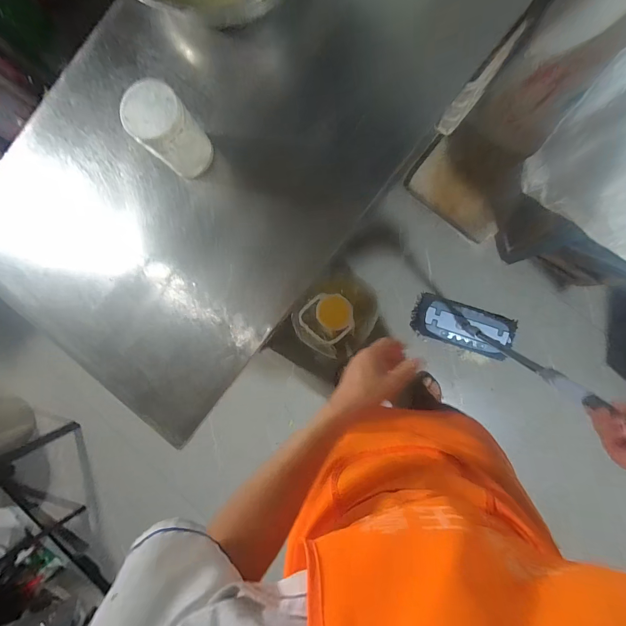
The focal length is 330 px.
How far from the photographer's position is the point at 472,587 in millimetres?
181

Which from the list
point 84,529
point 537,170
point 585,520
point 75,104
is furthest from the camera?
point 84,529

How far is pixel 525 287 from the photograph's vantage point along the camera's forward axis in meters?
0.984

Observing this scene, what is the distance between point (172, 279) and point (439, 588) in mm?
485

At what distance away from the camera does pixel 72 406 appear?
3.181 feet

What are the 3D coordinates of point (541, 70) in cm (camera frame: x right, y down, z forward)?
(51.1, -54.3, 74.0)

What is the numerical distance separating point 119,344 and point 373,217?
816 millimetres

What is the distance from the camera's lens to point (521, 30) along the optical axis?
74.0cm

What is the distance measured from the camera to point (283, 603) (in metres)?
0.200

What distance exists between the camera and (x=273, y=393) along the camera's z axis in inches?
41.91

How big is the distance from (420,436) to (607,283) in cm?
73.0

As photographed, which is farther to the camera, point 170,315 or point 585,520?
point 585,520

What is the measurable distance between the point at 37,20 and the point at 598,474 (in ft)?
6.472

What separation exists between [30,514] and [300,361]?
0.805 m

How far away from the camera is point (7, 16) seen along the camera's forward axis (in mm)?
888

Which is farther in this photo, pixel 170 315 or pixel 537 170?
pixel 537 170

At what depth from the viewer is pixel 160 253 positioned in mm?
511

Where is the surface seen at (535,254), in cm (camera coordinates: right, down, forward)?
(63.5, -16.7, 94.4)

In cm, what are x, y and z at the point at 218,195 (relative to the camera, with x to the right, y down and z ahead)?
(-14.8, -18.5, 52.1)

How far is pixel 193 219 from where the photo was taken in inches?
20.41

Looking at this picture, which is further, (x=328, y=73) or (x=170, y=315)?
(x=328, y=73)

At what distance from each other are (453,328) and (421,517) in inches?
32.67

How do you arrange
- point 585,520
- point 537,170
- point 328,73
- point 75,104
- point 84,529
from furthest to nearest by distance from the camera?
point 84,529, point 585,520, point 537,170, point 328,73, point 75,104
